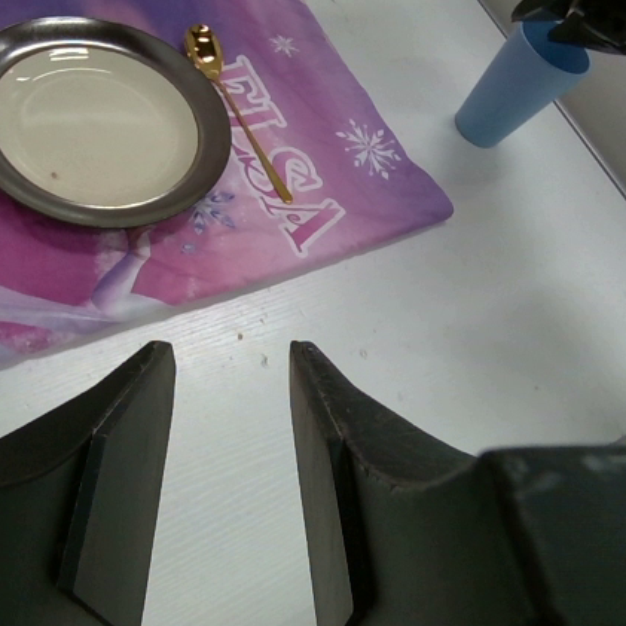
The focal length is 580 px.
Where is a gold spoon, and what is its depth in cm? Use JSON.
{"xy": [202, 45], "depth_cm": 56.7}
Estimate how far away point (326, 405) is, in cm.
9.8
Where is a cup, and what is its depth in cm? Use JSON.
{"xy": [533, 70], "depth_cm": 57.0}
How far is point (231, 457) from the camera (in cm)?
41.3
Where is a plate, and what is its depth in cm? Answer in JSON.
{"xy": [86, 116], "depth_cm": 49.5}
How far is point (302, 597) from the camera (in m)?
0.386
